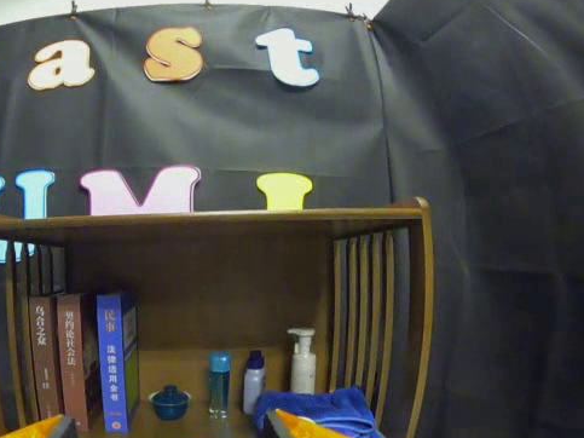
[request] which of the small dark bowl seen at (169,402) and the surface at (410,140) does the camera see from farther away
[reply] The surface at (410,140) is more distant.
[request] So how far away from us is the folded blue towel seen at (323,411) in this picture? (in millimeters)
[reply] About 512 millimetres from the camera.
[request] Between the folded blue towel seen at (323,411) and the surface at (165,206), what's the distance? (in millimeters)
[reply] Close to 765 millimetres.
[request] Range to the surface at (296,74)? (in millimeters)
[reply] It's about 1286 millimetres away.
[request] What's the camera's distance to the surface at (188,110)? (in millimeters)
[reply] Roughly 1156 millimetres.
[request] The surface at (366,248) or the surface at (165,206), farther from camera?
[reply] I'd go with the surface at (165,206).
